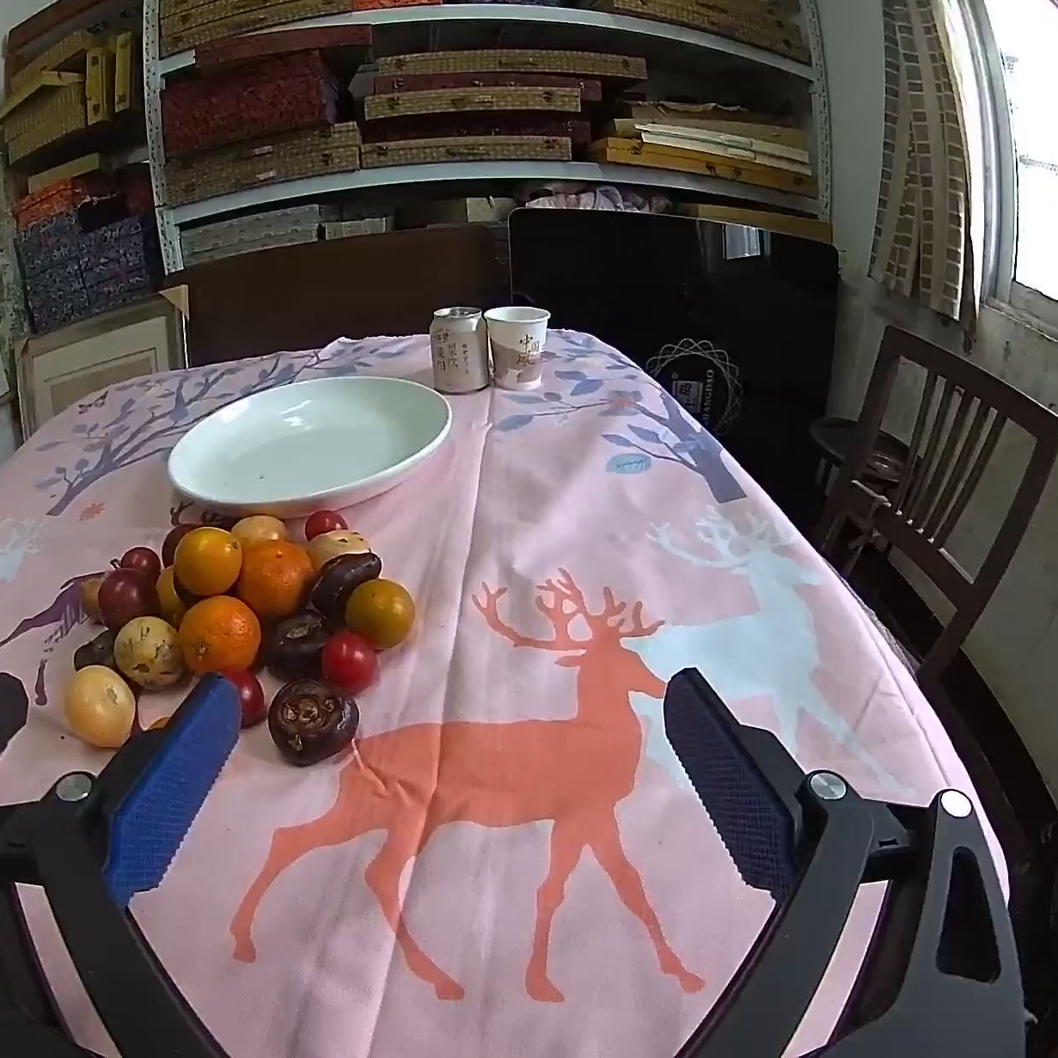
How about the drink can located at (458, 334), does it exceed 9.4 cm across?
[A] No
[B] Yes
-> A
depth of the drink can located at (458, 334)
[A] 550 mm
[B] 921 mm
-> A
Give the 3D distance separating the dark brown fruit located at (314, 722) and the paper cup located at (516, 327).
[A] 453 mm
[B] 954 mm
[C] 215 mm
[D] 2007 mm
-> A
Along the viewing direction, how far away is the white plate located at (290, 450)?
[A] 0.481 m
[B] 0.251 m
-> A
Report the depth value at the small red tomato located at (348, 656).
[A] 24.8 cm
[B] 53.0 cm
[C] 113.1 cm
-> A
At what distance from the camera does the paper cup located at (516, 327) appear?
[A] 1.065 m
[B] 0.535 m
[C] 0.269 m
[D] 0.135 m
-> B
